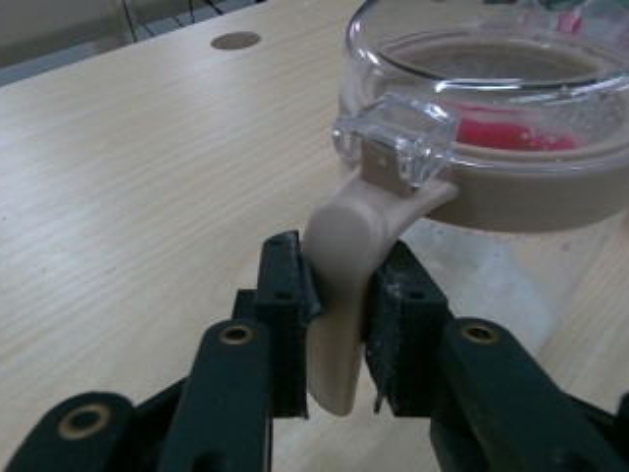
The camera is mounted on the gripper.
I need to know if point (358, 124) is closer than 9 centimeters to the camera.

yes

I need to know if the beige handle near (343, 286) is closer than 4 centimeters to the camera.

no

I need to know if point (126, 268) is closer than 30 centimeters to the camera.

yes

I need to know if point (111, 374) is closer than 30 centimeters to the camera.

yes

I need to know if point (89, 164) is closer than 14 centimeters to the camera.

no

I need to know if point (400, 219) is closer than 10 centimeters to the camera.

yes

